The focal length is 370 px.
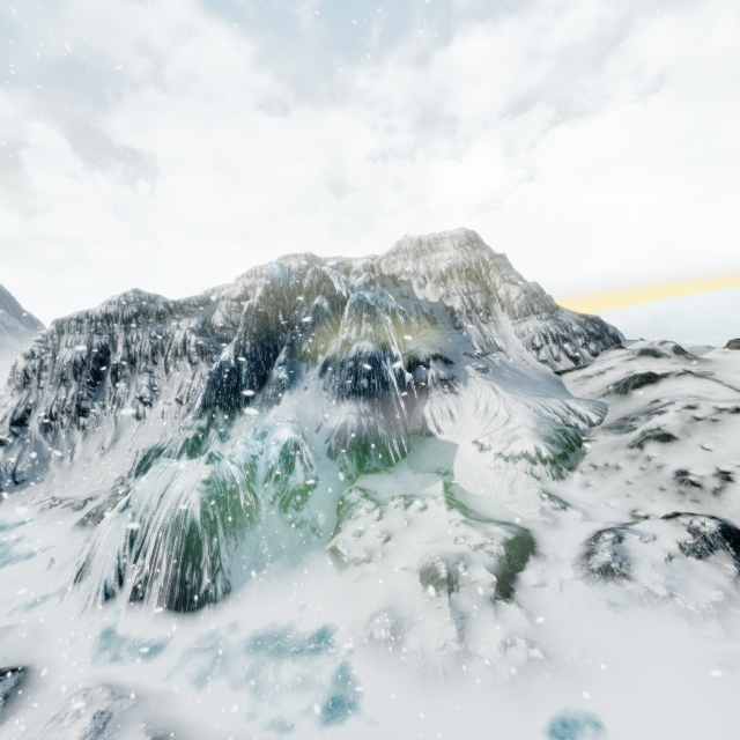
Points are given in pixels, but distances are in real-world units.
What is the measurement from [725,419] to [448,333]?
6798 mm

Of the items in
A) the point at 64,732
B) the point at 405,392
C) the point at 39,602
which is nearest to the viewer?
the point at 64,732

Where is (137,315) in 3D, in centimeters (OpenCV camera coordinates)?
(-826, -195, 1312)

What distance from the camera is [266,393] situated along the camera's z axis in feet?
31.3

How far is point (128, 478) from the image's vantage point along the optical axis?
8523 millimetres

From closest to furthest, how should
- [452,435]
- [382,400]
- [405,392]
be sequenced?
[452,435]
[382,400]
[405,392]

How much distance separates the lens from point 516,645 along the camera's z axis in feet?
12.4

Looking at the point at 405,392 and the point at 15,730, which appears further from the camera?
the point at 405,392

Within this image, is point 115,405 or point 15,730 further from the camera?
point 115,405

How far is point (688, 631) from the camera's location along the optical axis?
3.76 metres

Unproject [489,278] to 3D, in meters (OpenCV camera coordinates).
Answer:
(4.09, -3.14, 12.63)

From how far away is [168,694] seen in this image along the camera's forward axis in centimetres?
393

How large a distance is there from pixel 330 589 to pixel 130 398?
10.1m

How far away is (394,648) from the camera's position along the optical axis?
398 centimetres

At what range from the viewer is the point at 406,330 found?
11438mm

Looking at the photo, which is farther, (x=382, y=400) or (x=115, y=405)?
(x=115, y=405)

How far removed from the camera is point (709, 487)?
203 inches

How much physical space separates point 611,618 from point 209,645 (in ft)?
15.6

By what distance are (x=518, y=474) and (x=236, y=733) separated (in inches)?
209

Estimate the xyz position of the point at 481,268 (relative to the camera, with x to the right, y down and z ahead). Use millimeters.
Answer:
(3835, -3478, 12719)

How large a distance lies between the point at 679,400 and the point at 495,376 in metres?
3.98

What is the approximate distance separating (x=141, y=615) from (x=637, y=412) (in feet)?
30.0

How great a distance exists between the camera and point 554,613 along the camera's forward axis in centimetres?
415
